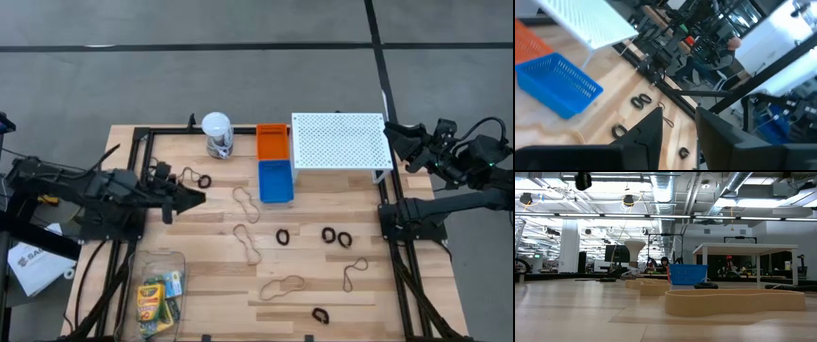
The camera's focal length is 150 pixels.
Give the depth of the spot at (789, 17) relative to the camera.
[A] 7.36 m
[B] 1.69 m
[C] 3.52 m
C
Estimate how far the paired clip at (640, 101) lies from the spot at (634, 112) in the physical scene.
[A] 0.10 m
[B] 0.07 m
B
Which one is less deep in the scene, the spot at (746, 21) or the paired clip at (640, 101)?
[A] the spot at (746, 21)
[B] the paired clip at (640, 101)
B
How far away does the spot at (743, 34) sit from the point where this was shot?
[A] 4.05 m
[B] 7.69 m
[C] 27.69 m
[D] 14.59 m
A
What is the range offset of the spot at (634, 112) behind the spot at (558, 124)?
[A] 0.19 m
[B] 0.07 m
[C] 0.12 m
A
